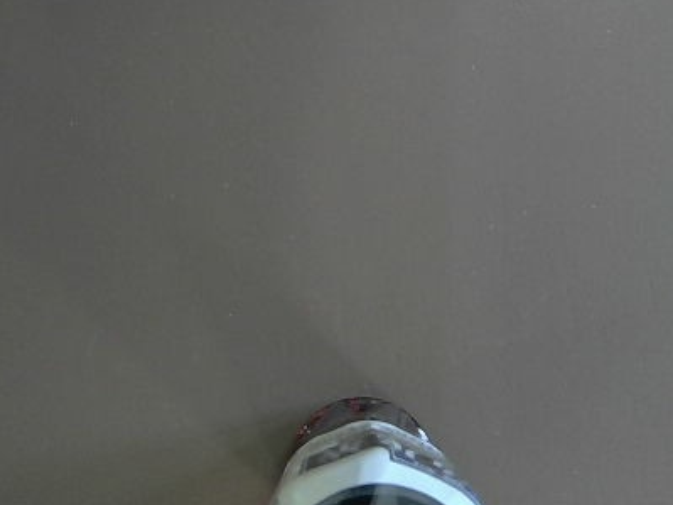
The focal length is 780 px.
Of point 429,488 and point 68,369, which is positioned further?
point 68,369

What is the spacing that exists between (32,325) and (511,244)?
0.736 feet

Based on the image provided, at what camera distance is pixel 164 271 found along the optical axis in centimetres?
36.2

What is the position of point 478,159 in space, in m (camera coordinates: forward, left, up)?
(0.366, -0.066, 0.044)

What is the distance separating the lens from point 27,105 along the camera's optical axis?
0.37 m

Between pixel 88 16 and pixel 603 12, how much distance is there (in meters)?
0.25

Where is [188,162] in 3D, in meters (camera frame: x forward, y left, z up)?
(0.367, 0.071, 0.043)

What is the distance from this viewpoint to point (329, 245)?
0.36 meters

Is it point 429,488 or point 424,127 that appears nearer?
point 429,488

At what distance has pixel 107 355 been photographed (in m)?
0.36

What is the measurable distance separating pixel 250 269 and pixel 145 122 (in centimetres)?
8.8

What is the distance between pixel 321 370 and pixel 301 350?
0.042 ft

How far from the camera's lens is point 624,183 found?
36.4cm

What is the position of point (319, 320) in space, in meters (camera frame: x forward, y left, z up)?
(0.359, 0.008, -0.031)

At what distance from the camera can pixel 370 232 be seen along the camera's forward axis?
1.191 feet

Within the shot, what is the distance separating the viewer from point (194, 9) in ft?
1.23

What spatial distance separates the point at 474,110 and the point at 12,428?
25.9cm

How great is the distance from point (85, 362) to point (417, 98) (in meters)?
0.20

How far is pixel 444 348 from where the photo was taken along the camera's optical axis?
357 mm

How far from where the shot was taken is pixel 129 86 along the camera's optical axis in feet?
1.22
